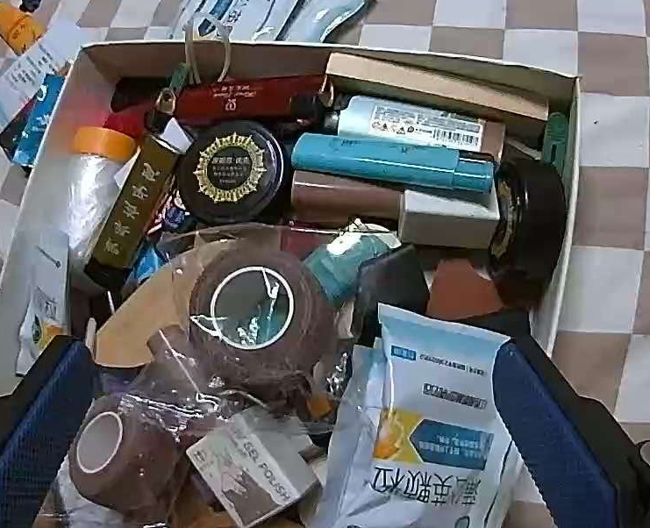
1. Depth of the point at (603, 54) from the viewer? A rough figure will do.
roughly 9 inches
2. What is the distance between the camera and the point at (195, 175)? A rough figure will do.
roughly 9 inches
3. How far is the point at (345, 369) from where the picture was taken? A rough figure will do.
roughly 7 inches
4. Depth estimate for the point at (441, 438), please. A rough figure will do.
roughly 7 inches
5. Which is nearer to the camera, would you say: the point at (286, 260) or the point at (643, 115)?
the point at (286, 260)
